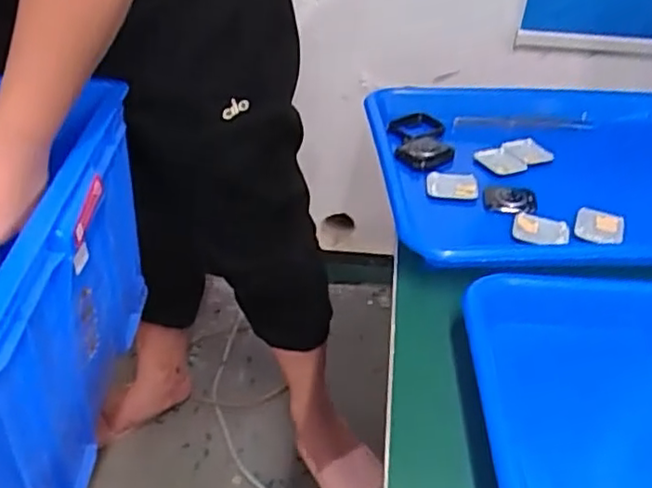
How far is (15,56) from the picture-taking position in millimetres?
561

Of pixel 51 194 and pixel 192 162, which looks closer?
pixel 51 194

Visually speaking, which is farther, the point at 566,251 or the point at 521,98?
the point at 521,98

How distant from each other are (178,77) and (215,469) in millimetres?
706

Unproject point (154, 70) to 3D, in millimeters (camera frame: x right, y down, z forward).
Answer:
(-183, -185, 701)

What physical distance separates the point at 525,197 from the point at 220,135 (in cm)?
42.4

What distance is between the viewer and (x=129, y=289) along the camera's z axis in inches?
31.48

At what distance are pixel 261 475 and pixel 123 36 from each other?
75.3 centimetres

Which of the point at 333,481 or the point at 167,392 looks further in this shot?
the point at 167,392

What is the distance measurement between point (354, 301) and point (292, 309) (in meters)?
0.53

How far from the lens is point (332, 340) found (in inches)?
56.38

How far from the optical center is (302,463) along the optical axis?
43.63 inches

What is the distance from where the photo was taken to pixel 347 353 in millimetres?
1429

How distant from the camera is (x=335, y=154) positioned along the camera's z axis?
126.8 cm

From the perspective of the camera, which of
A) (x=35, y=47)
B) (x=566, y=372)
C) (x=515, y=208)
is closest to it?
(x=566, y=372)

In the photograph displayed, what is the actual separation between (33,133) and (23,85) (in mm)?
44

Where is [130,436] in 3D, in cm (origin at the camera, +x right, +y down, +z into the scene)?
(-34.8, 34.3, 116.9)

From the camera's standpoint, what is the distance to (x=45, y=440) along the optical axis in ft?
1.85

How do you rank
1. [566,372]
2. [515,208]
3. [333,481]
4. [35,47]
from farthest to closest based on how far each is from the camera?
1. [333,481]
2. [35,47]
3. [515,208]
4. [566,372]

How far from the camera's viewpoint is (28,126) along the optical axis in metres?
0.55

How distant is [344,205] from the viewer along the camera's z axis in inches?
55.09

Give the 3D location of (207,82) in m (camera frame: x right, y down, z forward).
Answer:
(-0.128, -0.176, 0.713)

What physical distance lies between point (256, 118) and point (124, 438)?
2.226 ft
